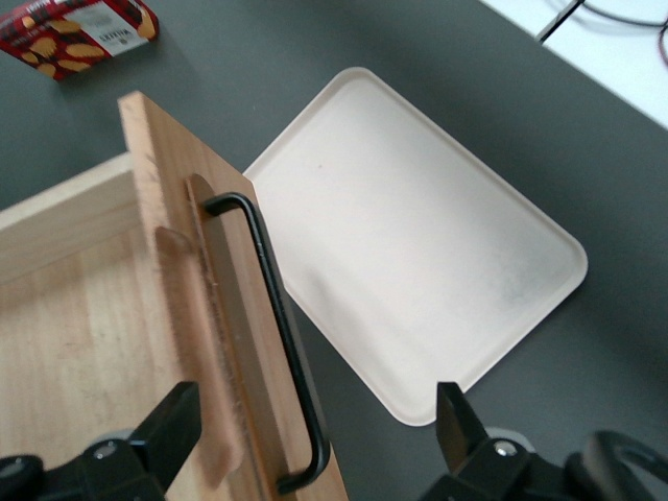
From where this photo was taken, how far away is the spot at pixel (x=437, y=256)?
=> Roughly 464mm from the viewpoint.
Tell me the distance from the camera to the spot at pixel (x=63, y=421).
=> Around 304mm.
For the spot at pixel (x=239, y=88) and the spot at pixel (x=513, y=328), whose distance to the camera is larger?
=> The spot at pixel (x=239, y=88) is the more distant one.
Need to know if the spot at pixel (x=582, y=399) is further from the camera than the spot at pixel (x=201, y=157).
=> Yes
